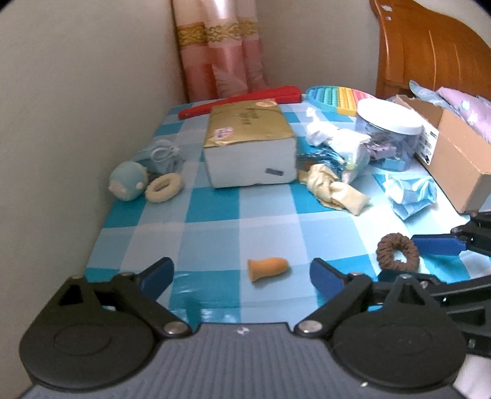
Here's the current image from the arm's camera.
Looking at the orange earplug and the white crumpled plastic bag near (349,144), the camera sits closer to the orange earplug.
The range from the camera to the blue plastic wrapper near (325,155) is 25cm.
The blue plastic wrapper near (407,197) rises 4cm from the table.
